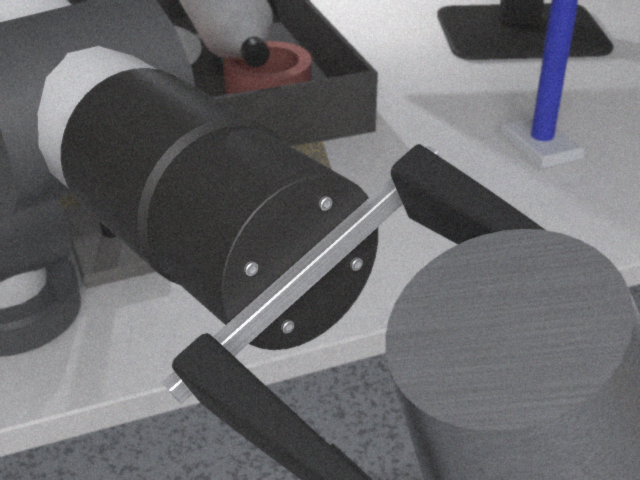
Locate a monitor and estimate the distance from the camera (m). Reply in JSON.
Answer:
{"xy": [515, 31], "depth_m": 1.265}

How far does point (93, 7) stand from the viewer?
0.443 metres

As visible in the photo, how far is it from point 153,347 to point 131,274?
0.096 metres

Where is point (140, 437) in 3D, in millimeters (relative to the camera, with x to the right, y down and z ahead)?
(-312, 344, 1591)

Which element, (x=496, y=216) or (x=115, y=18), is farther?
(x=115, y=18)

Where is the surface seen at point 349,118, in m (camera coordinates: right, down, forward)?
(0.033, -0.138, 1.035)

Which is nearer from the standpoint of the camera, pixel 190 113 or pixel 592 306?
pixel 592 306

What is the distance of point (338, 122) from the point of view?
103.3 centimetres

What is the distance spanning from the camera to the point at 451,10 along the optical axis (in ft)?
4.347

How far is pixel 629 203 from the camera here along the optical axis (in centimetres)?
93.8

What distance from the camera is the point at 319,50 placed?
1.171 metres

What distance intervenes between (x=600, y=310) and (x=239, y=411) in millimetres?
114

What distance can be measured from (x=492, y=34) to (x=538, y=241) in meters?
1.090

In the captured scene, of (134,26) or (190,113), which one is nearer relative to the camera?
(190,113)

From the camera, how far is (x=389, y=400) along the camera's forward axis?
5.451 feet

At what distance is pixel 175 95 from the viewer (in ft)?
1.190

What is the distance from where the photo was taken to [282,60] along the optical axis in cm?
113.5

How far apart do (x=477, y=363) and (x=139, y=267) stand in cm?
66.0
